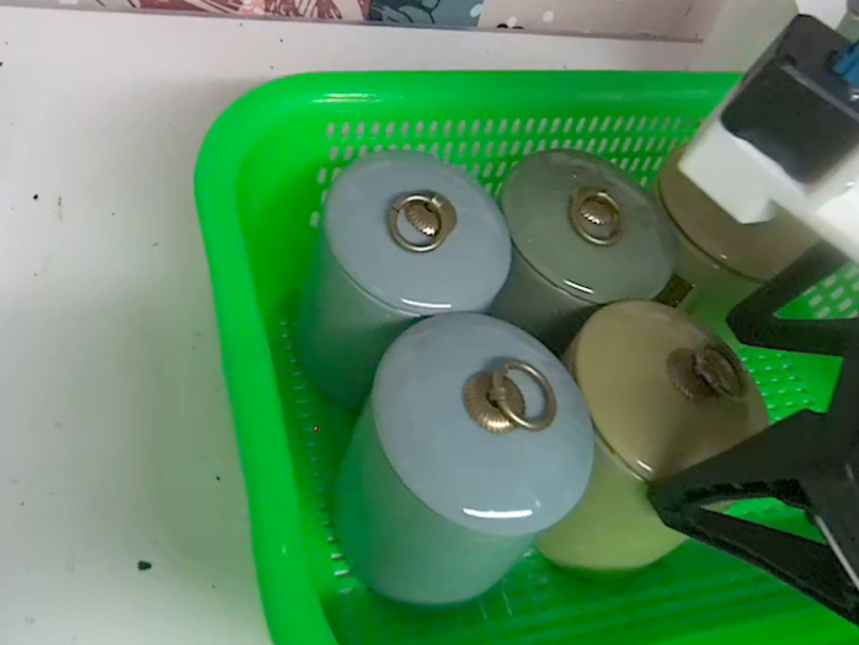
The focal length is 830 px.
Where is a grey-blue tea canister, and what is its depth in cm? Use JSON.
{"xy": [465, 469], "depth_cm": 25.7}
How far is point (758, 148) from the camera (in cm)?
23.3
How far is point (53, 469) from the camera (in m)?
0.341
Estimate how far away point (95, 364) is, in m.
0.373
